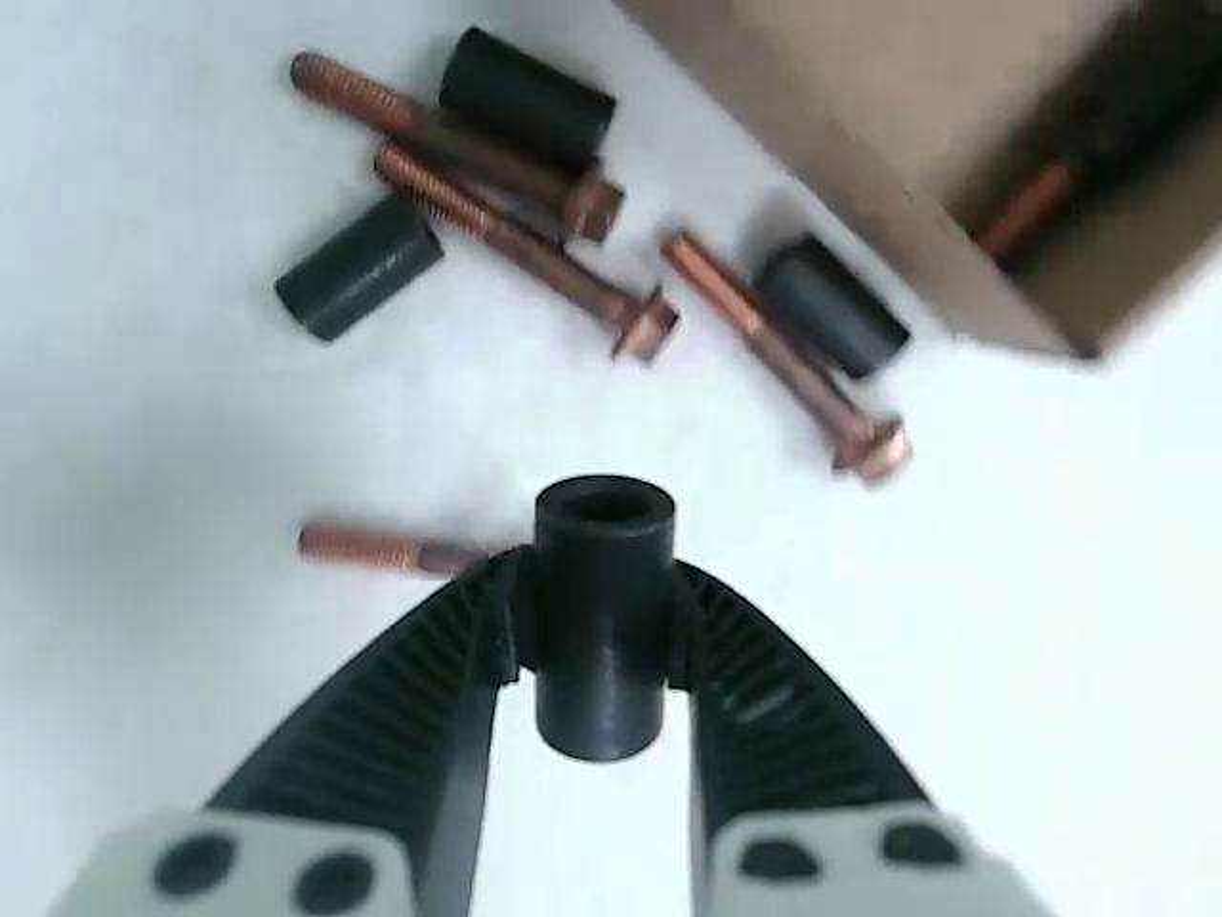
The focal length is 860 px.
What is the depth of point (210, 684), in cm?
21.9
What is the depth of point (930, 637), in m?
0.218
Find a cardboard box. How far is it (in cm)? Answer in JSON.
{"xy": [898, 134], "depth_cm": 18.8}
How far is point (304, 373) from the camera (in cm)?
20.1
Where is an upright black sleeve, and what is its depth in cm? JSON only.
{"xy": [602, 619], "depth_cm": 12.3}
